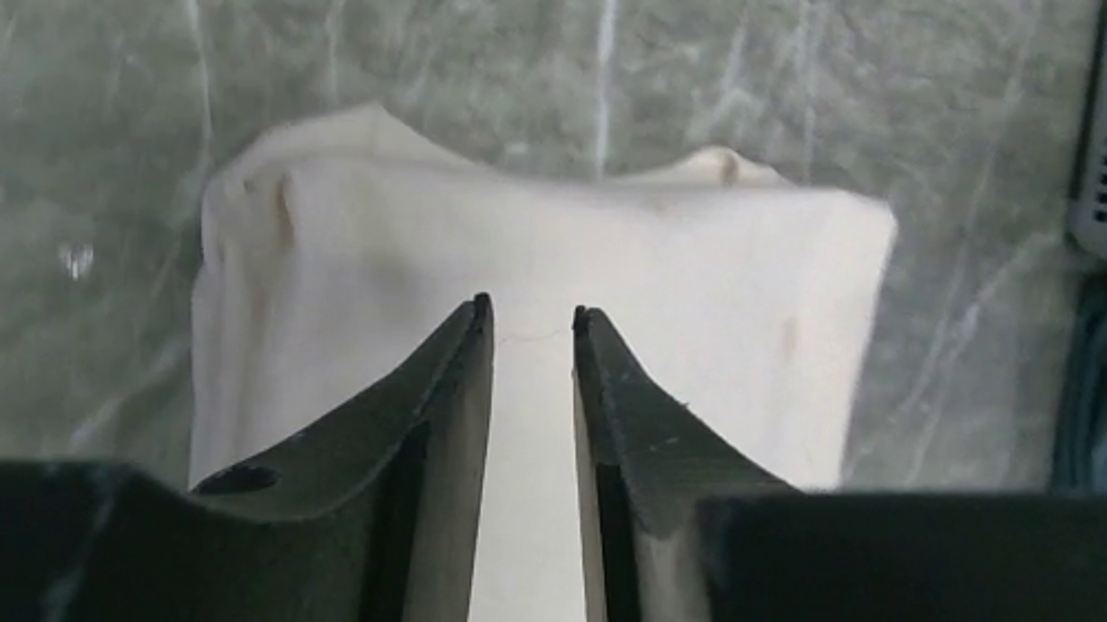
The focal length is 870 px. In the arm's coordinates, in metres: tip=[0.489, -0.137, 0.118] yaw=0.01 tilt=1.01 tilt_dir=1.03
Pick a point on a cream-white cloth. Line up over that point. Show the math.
Cream-white cloth: pixel (350, 231)
Spot straight below the gripper: (332, 272)
Error right in the image ~ 0.004 m
Error up in the image ~ 0.010 m
Image right, in the arm's axes = (cos(yaw), sin(yaw)) = (cos(0.01), sin(0.01)) = (1.000, 0.010)
Image up, in the arm's axes = (-sin(yaw), cos(yaw)) = (-0.010, 1.000)
Move = error right * image right + error up * image up = 0.004 * (1.000, 0.010) + 0.010 * (-0.010, 1.000) = (0.004, 0.010) m
Target = tip + move = (0.489, -0.137) + (0.004, 0.010) = (0.493, -0.127) m
Length of the move = sqrt(0.004**2 + 0.010**2) = 0.011 m
Lined up before moving (within 0.02 m)? 0.011 < 0.02, so yes
